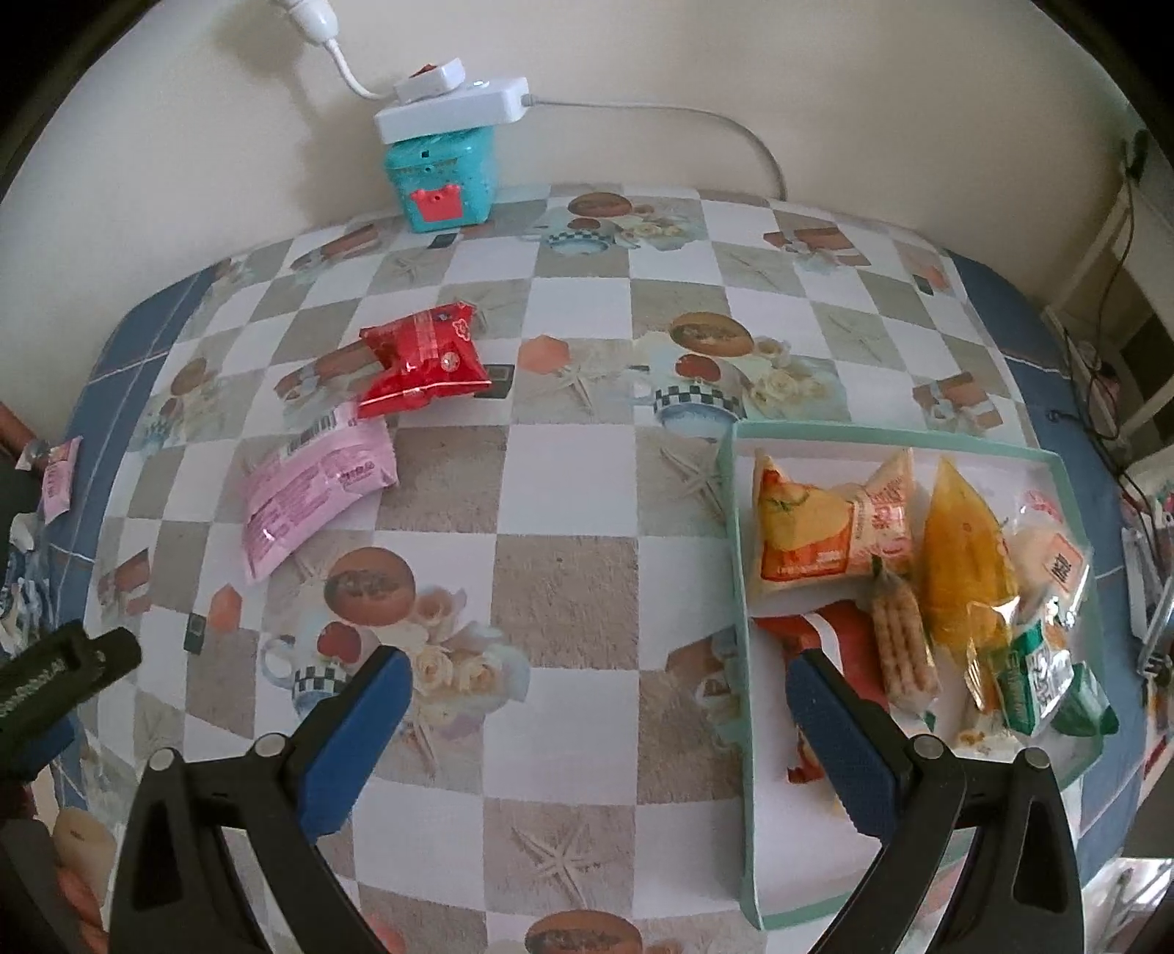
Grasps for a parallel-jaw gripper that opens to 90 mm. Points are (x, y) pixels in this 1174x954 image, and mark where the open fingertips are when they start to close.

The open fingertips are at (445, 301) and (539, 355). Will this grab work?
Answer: No

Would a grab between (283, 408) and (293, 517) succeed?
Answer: No

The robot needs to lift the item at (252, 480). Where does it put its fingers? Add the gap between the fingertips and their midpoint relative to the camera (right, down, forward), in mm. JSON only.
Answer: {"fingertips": [[344, 392], [436, 460]], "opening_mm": 85, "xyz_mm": [-112, -50, 219]}

